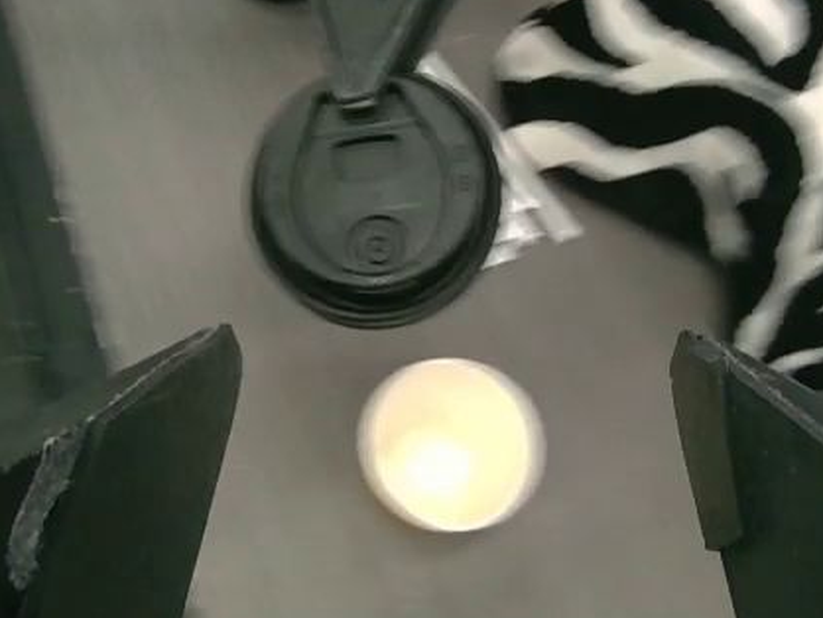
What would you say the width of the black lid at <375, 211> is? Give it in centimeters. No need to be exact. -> Maybe 8 cm.
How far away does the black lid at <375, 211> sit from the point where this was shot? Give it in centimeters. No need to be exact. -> About 24 cm from the camera.
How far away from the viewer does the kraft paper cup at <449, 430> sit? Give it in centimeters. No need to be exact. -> I'd say 43 cm.
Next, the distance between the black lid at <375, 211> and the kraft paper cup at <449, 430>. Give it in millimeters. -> 221 mm or so.
